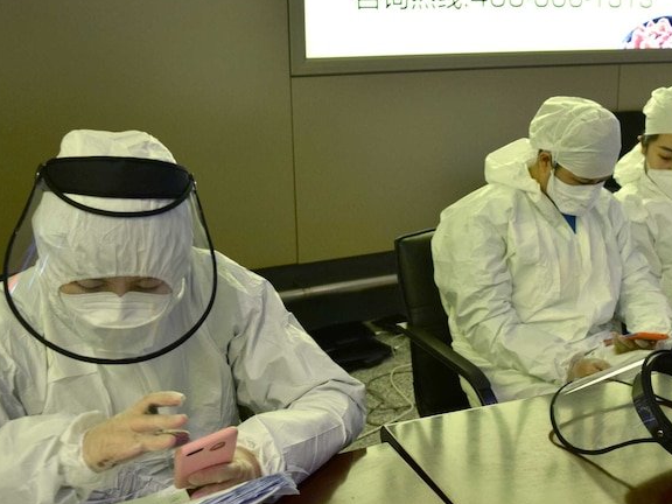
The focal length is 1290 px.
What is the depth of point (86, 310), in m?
1.665
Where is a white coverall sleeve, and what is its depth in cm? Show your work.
Location: (291, 391)
Endpoints: (253, 286), (319, 466)
Apparent size = √((319 − 253)² + (466 − 286)²) = 192 px
True size ≈ 28.1 cm
Depth = focal length × true size / apparent size = 1290 × 28.1 / 192 = 188.8 cm
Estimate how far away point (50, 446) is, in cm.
154.8
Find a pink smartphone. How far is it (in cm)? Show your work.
Location: (203, 454)
Endpoints: (174, 473), (236, 433)
Apparent size = √((236 − 174)² + (473 − 433)²) = 74 px
True size ≈ 9.0 cm
Depth = focal length × true size / apparent size = 1290 × 9.0 / 74 = 156.9 cm
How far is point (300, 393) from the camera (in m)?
1.875
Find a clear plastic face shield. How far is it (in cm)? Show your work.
Location: (111, 259)
Endpoints: (83, 359), (139, 159)
Apparent size = √((139 − 83)² + (359 − 159)²) = 208 px
True size ≈ 27.0 cm
Depth = focal length × true size / apparent size = 1290 × 27.0 / 208 = 167.5 cm
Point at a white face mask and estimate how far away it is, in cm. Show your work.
Location: (117, 309)
Endpoints: (67, 308), (166, 309)
Apparent size = √((166 − 67)² + (309 − 308)²) = 99 px
True size ≈ 12.9 cm
Depth = focal length × true size / apparent size = 1290 × 12.9 / 99 = 168.1 cm
